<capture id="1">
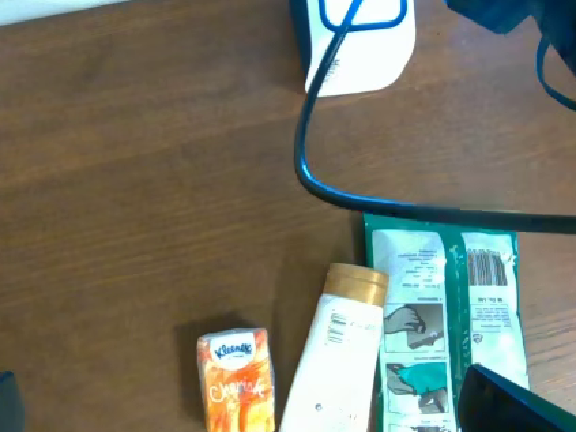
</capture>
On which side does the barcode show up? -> Right.
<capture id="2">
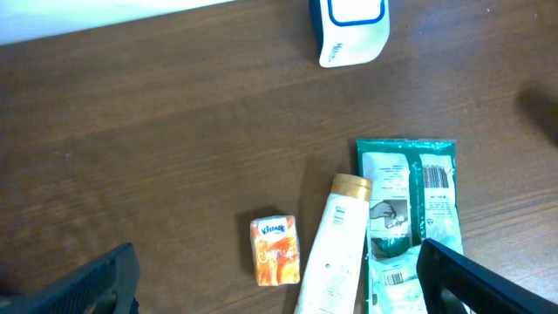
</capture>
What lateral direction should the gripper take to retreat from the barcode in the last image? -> Left.
